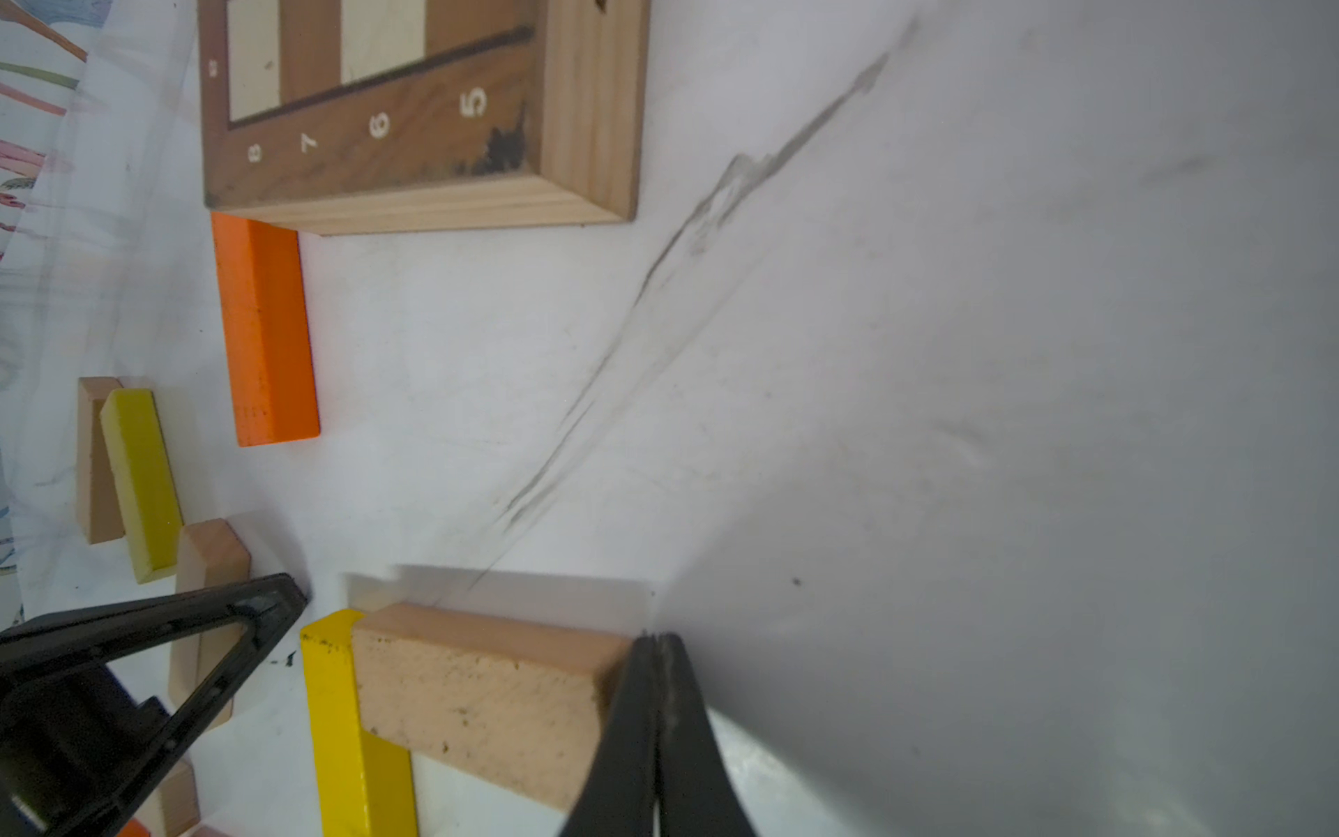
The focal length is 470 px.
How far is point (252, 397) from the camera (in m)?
0.151
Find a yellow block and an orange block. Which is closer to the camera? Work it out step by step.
Yellow block: pixel (137, 455), depth ≈ 22.7 cm
Orange block: pixel (258, 259), depth ≈ 14.8 cm
Comparison: 14.8 < 22.7
Closer: orange block
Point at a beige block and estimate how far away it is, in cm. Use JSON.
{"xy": [490, 692], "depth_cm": 10.1}
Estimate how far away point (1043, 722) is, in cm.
6.6
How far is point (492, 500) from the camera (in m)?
0.118
